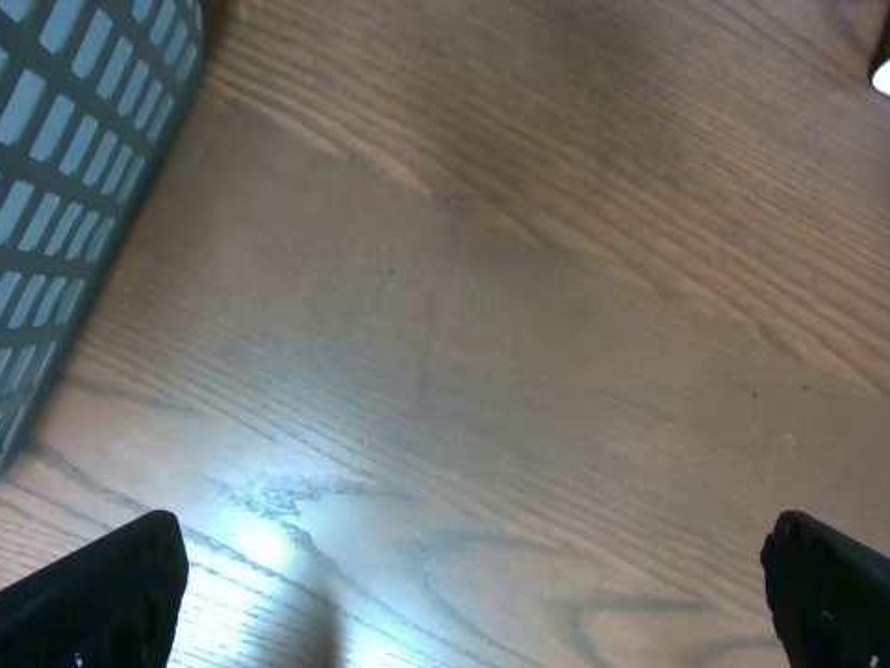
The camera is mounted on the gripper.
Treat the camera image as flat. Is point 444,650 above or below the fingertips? below
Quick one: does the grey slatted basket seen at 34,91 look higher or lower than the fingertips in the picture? higher
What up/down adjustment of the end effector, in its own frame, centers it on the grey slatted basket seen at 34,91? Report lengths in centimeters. up 5.7
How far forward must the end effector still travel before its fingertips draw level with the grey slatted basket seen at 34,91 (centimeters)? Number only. 15.9
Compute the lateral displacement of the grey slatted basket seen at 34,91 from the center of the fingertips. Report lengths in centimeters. left 15.6
